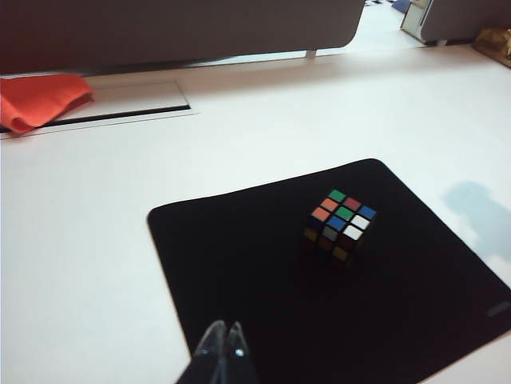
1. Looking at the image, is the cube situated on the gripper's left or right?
Right.
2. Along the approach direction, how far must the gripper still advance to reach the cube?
10 in.
